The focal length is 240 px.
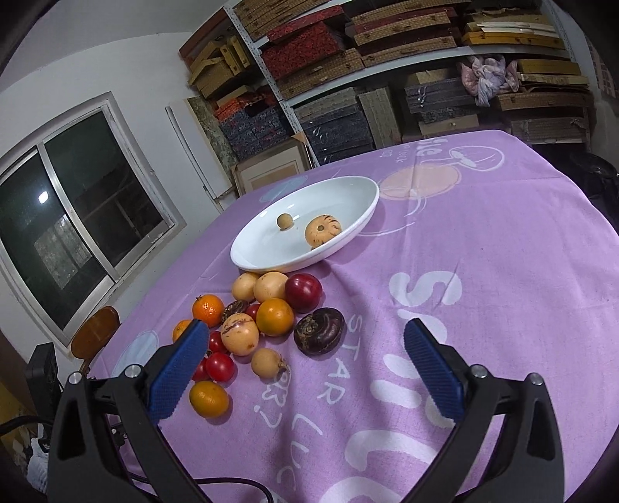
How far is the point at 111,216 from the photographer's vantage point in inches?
43.93

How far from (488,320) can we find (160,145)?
177.4cm

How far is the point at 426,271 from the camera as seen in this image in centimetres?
21.7

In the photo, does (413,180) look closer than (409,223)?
No

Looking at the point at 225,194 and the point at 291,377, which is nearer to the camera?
the point at 291,377

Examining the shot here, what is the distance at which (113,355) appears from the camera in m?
0.369

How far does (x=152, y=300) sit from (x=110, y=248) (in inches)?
40.57

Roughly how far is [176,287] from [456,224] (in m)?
0.543

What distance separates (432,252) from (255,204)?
570 millimetres

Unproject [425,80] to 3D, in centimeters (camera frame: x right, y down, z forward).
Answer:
(63.4, -92.1, 88.4)

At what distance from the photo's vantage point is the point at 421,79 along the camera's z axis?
2.903 ft

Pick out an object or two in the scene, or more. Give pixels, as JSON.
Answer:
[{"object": "wooden chair", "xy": [95, 333]}, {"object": "window", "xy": [77, 217]}]

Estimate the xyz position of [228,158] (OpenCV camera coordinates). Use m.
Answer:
(-0.606, -0.760, 1.704)

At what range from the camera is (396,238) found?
28.1 centimetres

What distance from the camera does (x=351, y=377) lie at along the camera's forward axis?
16.9cm

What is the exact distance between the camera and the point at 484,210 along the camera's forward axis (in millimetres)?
239

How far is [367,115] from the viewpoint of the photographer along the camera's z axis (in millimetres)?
1164

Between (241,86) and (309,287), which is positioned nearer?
(309,287)
